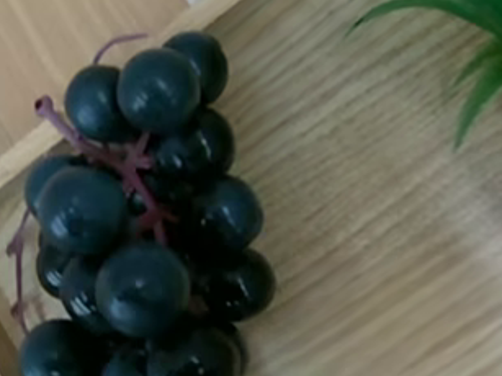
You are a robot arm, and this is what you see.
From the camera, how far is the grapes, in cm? 13.6 centimetres
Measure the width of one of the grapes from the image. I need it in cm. 2.1 centimetres
